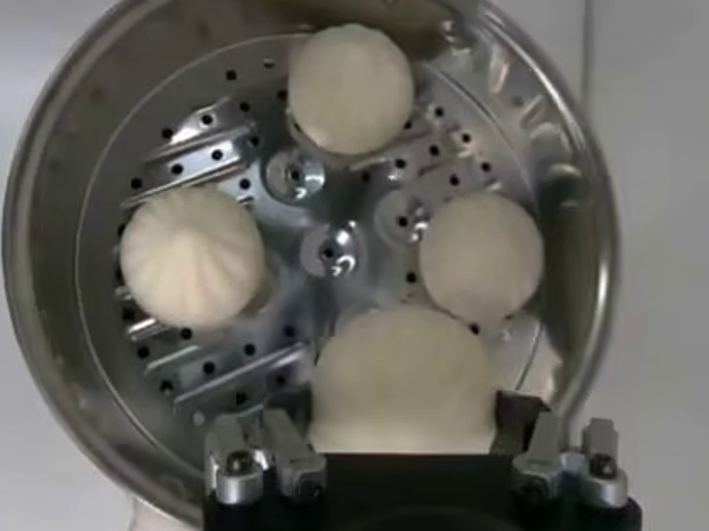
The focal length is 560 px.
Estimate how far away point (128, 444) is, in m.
0.255
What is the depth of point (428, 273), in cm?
32.9
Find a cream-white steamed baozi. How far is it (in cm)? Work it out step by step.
Pixel: (193, 253)
Edge pixels: (119, 257), (263, 257)
Apparent span = 263 - 119 = 144 px
Actual span ≈ 7.2 cm
Depth = focal length × actual span / apparent span = 560 × 7.2 / 144 = 28.0 cm
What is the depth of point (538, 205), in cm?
34.4
